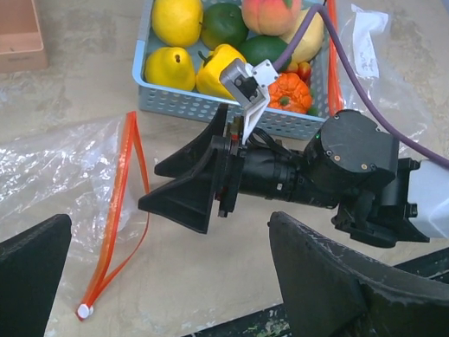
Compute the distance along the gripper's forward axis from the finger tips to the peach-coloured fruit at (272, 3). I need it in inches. around 14.6 inches
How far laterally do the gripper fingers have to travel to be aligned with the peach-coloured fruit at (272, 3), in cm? right 12.3 centimetres
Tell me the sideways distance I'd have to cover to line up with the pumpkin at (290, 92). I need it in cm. right 15.2 centimetres
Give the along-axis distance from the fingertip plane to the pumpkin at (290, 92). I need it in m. around 0.303 metres
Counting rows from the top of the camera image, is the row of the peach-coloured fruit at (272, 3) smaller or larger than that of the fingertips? smaller
